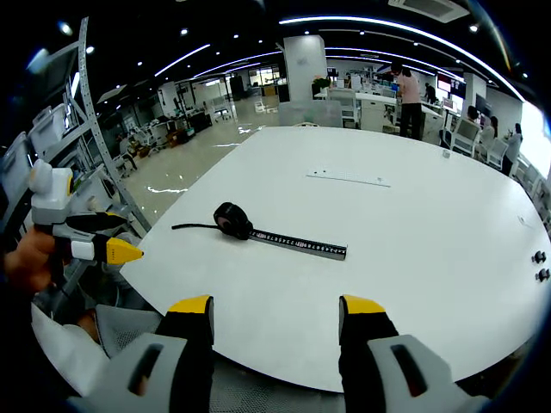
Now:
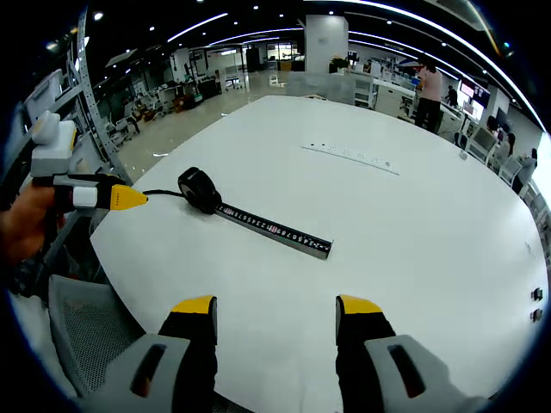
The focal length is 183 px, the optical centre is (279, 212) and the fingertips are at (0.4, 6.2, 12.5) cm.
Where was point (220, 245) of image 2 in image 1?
[256, 264]
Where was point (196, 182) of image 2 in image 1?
[233, 215]
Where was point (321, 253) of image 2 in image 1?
[340, 256]
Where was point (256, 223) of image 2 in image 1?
[287, 241]
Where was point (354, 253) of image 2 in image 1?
[364, 253]
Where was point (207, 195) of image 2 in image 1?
[242, 224]
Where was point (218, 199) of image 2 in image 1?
[250, 226]
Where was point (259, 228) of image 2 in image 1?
[289, 245]
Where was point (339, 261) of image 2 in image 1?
[355, 261]
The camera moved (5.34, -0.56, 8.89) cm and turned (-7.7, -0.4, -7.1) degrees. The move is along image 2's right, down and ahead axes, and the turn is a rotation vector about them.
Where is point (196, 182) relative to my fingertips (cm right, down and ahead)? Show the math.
Same point in image 1: (233, 215)
Lens distortion: too large to triangulate
Depth by eye ≈ 30.9 cm
Right of the camera ≈ -15.2 cm
Down from the camera ≈ -5.4 cm
Offset = (right, down, depth) − fingertips = (-15.2, -5.4, 30.9) − (0.4, 6.2, 12.5) = (-15.6, -11.6, 18.4) cm
If I closed now, would that point be between the fingertips? no
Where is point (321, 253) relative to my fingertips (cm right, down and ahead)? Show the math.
Same point in image 1: (340, 256)
Lens distortion: too large to triangulate
Depth by eye ≈ 26.9 cm
Right of the camera ≈ 6.5 cm
Down from the camera ≈ 6.3 cm
Offset = (right, down, depth) − fingertips = (6.5, 6.3, 26.9) − (0.4, 6.2, 12.5) = (6.1, 0.1, 14.4) cm
If I closed now, would that point be between the fingertips? no
